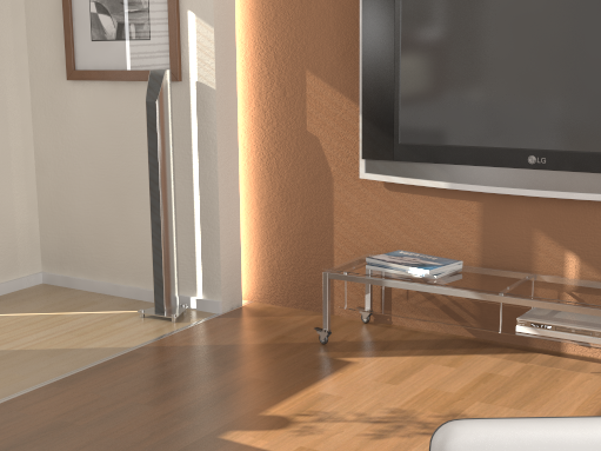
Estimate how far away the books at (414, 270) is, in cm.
436.8
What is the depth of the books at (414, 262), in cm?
436.5
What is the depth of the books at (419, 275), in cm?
437.1
